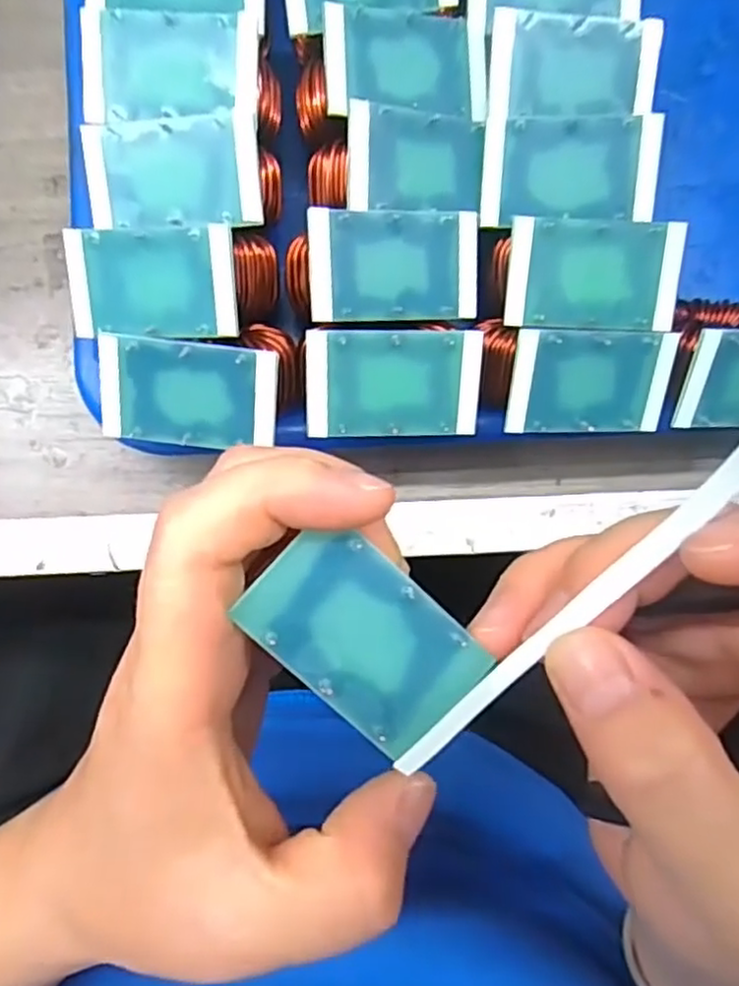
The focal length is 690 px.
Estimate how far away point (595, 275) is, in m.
0.198
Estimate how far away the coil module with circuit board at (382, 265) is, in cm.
19.7
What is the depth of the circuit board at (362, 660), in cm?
14.1
